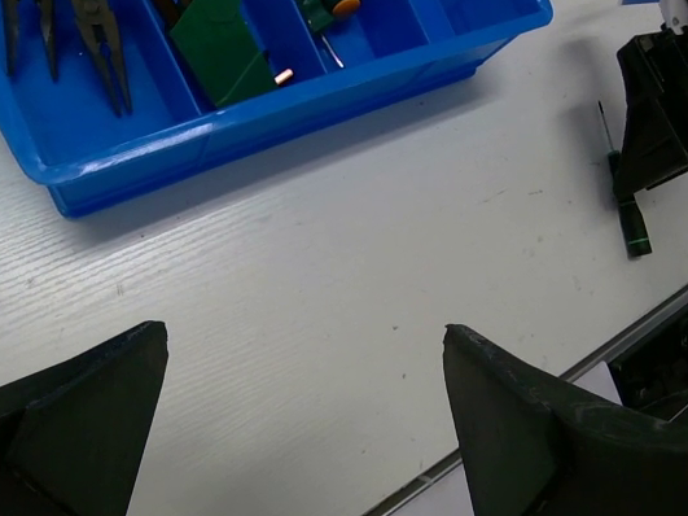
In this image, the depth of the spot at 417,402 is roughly 36.5 centimetres.
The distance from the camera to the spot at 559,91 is 46.9 centimetres.
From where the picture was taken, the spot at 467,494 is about 36.5 centimetres away.
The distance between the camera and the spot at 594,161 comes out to 47.2 centimetres.
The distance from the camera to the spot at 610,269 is 46.0 centimetres.
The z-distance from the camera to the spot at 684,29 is 38.0 centimetres.
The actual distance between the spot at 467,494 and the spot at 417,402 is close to 7.7 centimetres.
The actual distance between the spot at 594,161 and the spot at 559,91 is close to 7.1 centimetres.
